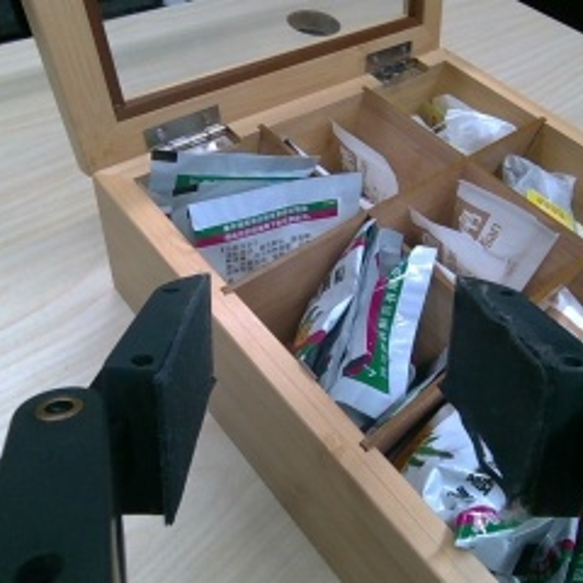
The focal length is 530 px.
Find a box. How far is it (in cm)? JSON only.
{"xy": [355, 78], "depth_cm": 28.2}
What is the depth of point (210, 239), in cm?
19.4
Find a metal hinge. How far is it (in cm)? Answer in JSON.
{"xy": [197, 132], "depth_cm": 23.7}
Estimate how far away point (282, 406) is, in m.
0.16
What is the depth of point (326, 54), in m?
0.27
